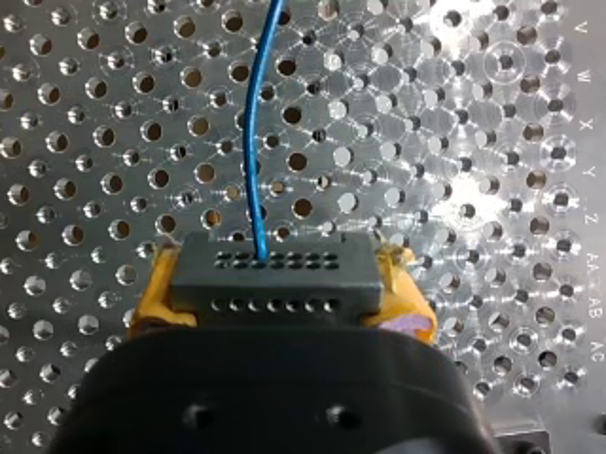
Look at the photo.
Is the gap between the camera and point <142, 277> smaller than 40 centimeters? Yes
